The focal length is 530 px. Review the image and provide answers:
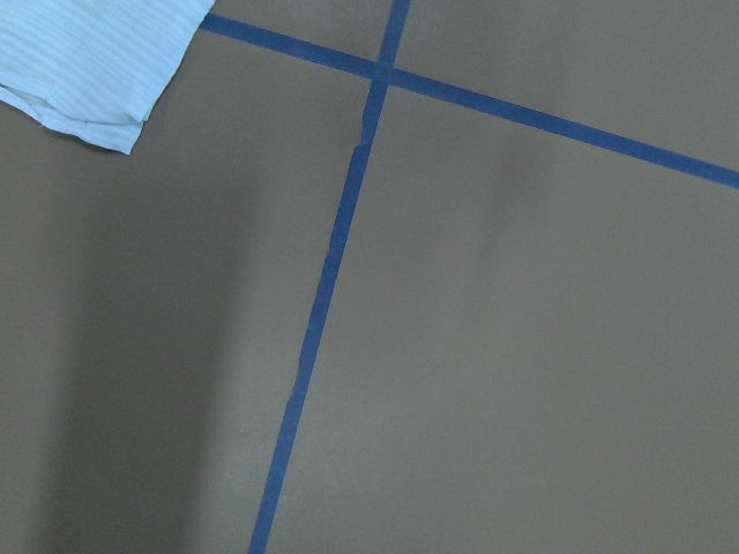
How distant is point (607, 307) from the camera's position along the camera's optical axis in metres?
0.34

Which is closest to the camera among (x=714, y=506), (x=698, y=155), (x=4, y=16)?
(x=4, y=16)

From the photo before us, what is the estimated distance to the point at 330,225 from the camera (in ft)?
1.06

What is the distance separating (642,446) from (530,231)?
0.16 metres

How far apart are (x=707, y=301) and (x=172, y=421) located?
0.35m

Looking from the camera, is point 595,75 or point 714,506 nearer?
point 595,75

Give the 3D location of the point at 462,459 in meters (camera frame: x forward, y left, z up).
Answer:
(0.343, -0.059, -0.119)

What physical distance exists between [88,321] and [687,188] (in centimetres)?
37.9

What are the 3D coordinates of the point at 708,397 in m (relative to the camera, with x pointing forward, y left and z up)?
(0.355, -0.225, -0.082)

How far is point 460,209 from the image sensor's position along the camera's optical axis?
32.9cm

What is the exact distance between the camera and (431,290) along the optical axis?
13.06 inches

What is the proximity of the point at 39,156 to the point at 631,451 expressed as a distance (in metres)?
0.41

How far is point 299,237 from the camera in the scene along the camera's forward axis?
0.32 metres

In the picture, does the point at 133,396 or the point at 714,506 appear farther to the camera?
the point at 714,506

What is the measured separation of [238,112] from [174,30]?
0.06 metres

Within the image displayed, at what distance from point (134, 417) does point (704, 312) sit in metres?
0.37

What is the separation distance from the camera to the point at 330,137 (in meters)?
0.32

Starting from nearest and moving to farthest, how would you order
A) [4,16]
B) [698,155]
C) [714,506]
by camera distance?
[4,16]
[698,155]
[714,506]

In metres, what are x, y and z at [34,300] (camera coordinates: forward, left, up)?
(0.310, 0.196, -0.015)

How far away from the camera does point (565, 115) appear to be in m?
0.33

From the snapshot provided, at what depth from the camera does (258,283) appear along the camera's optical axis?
321 millimetres

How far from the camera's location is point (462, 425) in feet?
1.12
